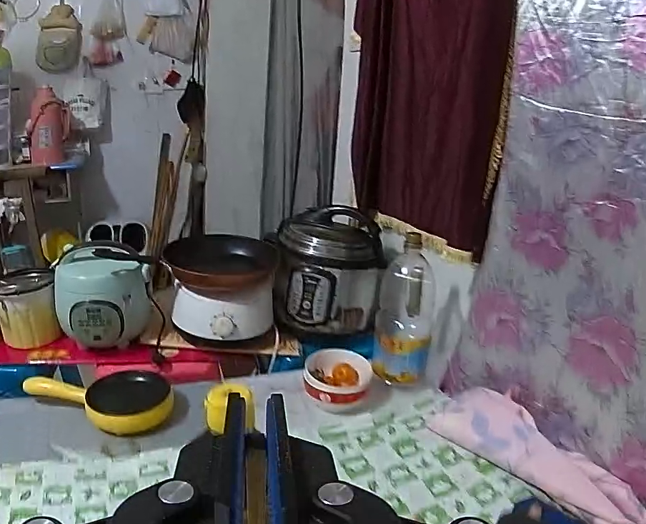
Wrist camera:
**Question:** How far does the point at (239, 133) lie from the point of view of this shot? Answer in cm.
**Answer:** approx. 215 cm

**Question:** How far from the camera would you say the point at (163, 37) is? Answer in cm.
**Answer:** approx. 198 cm

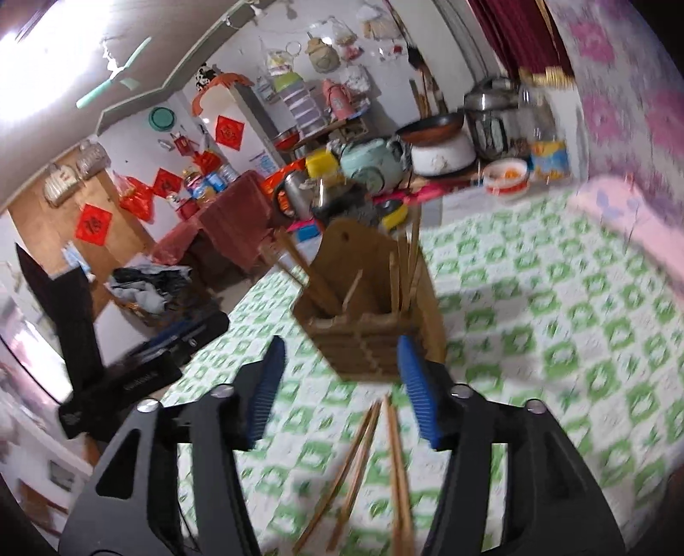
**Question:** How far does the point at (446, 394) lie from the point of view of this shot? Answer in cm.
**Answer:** approx. 8 cm

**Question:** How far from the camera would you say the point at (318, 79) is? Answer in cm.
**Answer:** approx. 191 cm

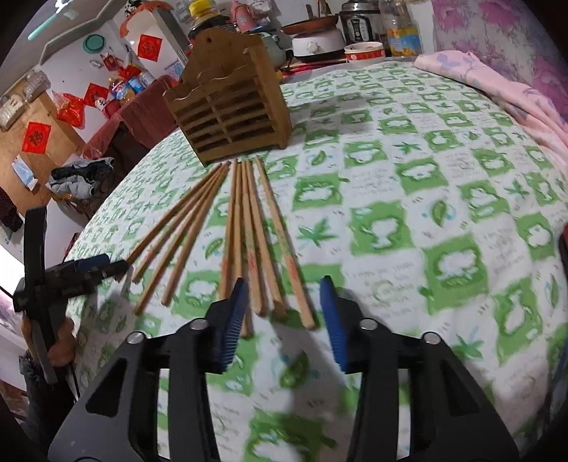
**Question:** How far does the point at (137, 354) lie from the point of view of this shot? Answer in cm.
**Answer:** approx. 5 cm

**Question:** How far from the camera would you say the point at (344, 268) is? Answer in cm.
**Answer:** approx. 13 cm

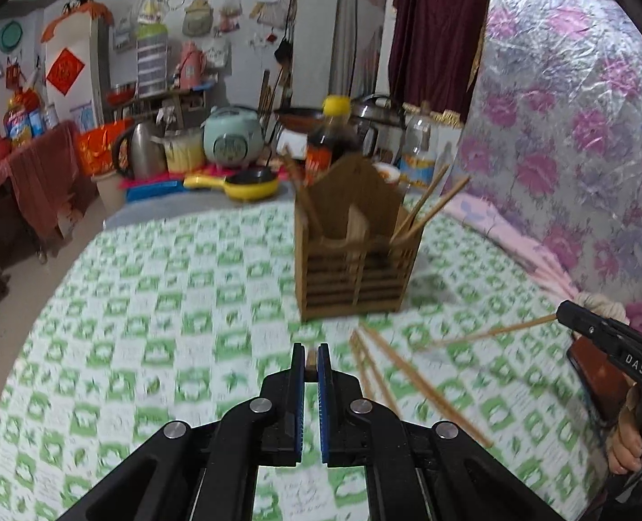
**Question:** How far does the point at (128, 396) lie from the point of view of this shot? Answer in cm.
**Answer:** approx. 22 cm

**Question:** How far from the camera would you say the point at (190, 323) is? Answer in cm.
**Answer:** approx. 33 cm

